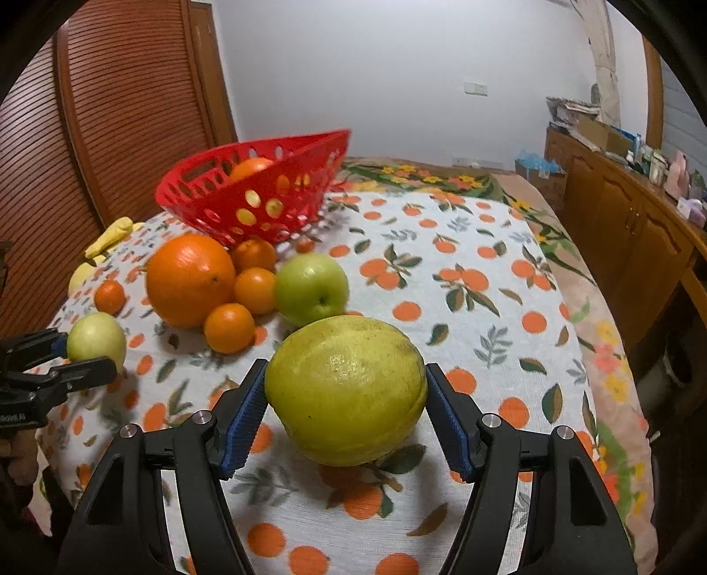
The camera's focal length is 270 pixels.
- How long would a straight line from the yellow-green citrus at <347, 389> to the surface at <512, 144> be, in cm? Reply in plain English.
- Roughly 228.3 centimeters.
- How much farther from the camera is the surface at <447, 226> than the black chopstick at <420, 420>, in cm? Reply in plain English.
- This image doesn't seem to have a black chopstick in it.
